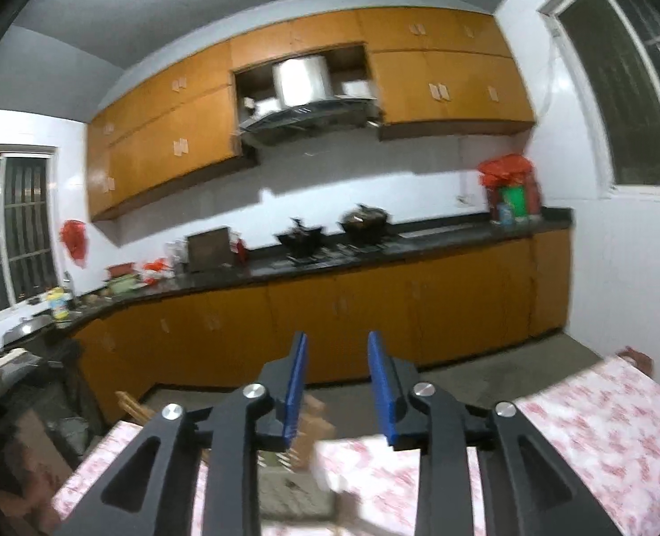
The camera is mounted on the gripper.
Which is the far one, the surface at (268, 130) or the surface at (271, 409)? surface at (268, 130)
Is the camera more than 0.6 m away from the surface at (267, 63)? yes
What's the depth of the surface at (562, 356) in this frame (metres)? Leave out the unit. 1.17
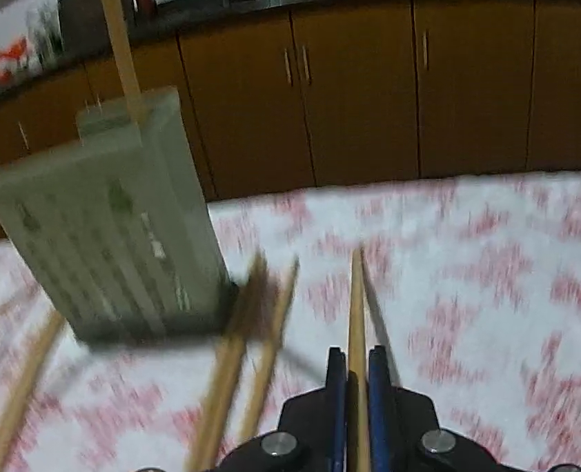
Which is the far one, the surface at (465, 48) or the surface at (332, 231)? surface at (465, 48)
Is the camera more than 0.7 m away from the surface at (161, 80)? yes
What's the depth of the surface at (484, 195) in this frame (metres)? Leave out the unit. 0.35
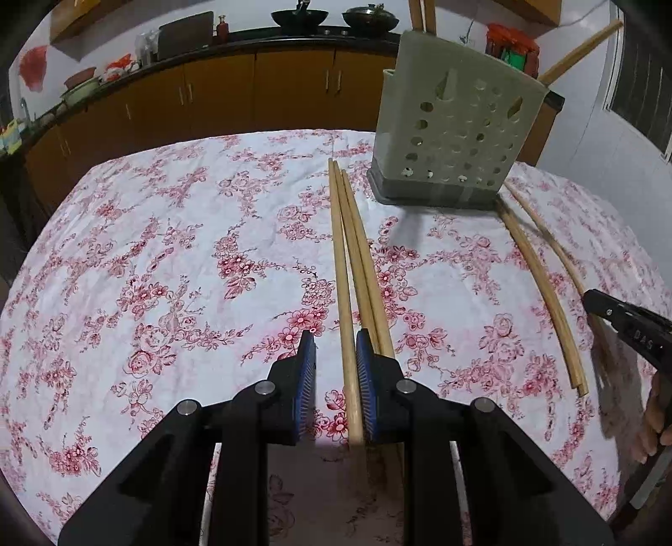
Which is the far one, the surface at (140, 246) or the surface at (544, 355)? surface at (140, 246)
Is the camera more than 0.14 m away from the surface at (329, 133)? yes
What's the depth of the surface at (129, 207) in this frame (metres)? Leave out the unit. 0.19
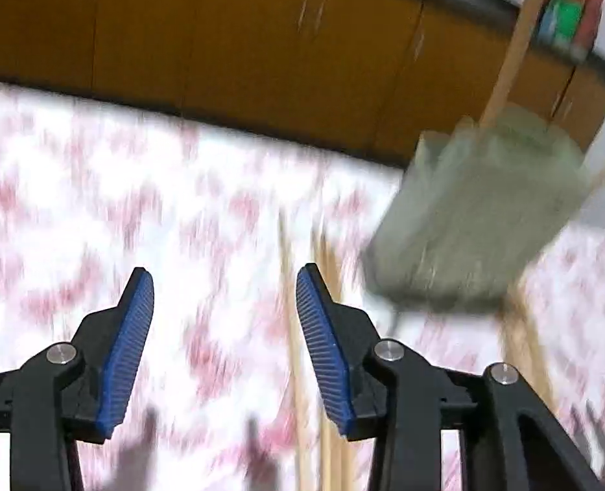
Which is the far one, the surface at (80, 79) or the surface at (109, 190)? surface at (80, 79)
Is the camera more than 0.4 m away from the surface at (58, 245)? no
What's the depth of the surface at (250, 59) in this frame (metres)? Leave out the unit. 1.29
